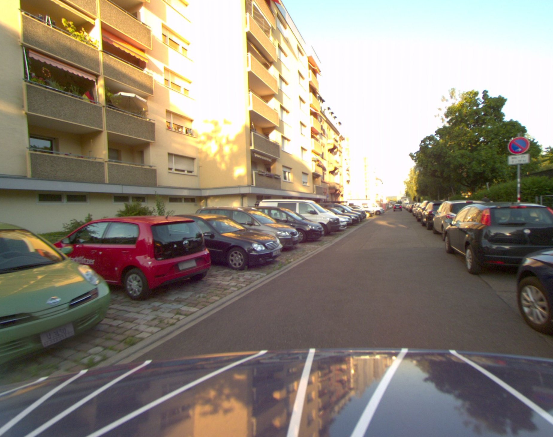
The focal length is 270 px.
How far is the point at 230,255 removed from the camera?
748 centimetres

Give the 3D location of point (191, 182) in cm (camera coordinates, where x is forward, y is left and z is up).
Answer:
(2010, 577, 253)

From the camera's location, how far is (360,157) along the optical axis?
2424 inches

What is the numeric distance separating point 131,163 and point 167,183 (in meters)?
2.27

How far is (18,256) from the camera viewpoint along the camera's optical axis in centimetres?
436

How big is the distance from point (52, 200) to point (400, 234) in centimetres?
1617

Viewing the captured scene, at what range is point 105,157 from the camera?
48.4 ft

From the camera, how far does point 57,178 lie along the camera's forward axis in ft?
43.1

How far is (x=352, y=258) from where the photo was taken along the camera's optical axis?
26.9ft

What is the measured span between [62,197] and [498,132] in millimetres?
33521

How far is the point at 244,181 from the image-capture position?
19.2 meters

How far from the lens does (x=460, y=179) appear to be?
26122 millimetres

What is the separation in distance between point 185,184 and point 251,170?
14.9 feet

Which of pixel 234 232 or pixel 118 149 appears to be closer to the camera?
pixel 234 232

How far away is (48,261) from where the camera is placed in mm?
4410

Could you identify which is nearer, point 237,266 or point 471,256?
point 471,256

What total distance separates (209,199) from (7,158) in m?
10.3

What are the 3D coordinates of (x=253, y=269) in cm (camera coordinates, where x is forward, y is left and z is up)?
(729, 54, -132)

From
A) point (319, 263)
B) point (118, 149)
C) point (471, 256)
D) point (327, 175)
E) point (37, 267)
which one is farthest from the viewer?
point (327, 175)

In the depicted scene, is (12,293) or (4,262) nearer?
(12,293)

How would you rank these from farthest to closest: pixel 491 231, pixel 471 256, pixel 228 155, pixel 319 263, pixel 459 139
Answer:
pixel 459 139
pixel 228 155
pixel 319 263
pixel 471 256
pixel 491 231

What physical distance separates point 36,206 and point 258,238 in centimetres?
1061

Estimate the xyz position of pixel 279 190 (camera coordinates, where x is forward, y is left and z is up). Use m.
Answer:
(22.91, -0.42, 2.38)
